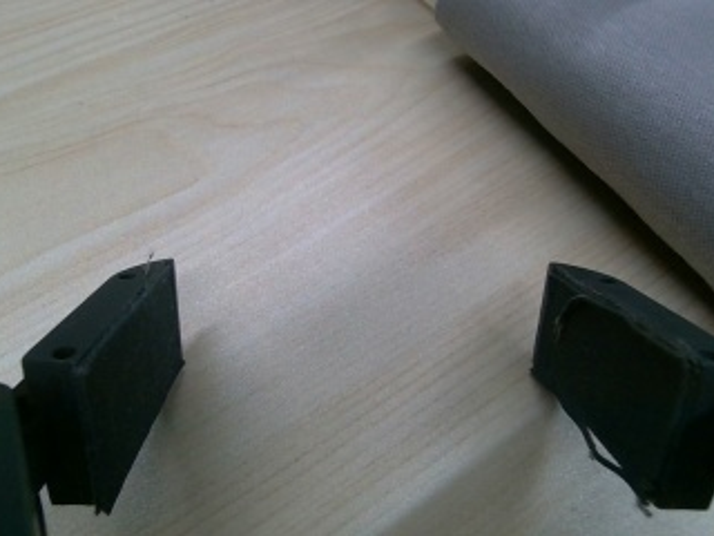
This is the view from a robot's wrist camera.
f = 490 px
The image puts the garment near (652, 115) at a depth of 10.4cm.
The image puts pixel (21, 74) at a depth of 13.8cm.
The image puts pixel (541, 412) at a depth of 10.2cm.
